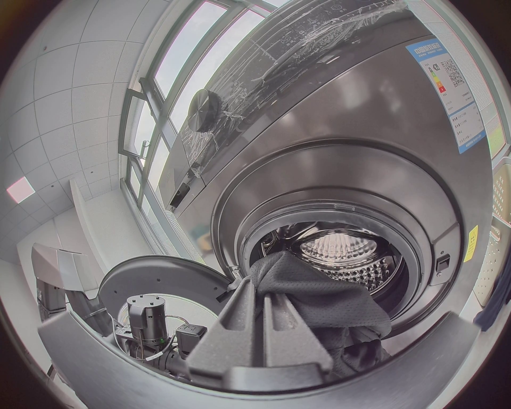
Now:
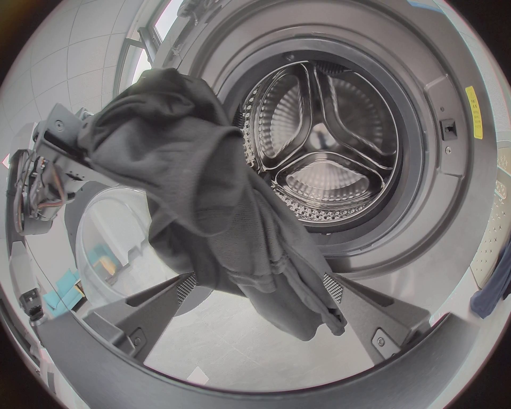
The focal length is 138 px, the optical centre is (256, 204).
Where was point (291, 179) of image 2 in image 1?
[306, 247]
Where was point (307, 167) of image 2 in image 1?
[320, 238]
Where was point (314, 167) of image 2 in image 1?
[327, 238]
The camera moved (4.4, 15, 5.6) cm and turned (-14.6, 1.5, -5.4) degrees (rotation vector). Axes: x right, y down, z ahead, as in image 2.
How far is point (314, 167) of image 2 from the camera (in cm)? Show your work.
Same point in image 1: (327, 238)
Lens distortion: too large to triangulate
Depth by eye ≈ 43.9 cm
